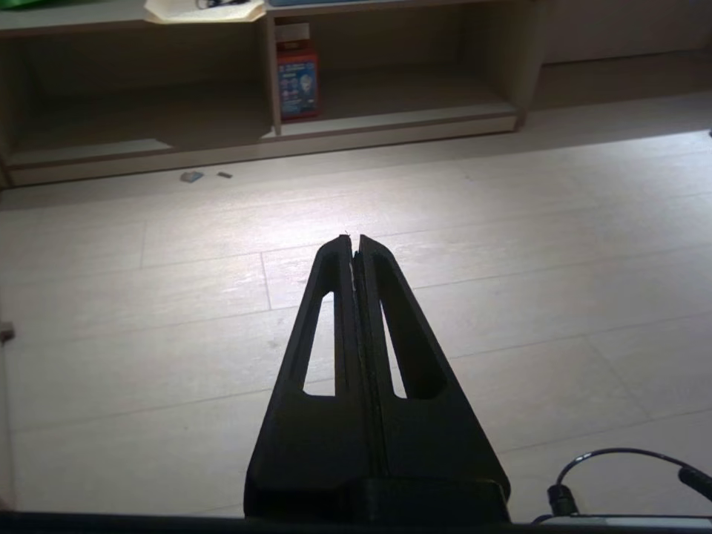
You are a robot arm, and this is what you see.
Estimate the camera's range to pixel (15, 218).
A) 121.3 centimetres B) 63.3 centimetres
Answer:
A)
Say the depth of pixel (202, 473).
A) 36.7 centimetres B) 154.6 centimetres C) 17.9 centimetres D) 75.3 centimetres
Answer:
D)
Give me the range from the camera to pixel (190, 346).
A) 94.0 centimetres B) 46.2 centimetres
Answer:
A)
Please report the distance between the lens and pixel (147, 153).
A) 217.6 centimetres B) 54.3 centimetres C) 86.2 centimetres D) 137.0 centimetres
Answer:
D)
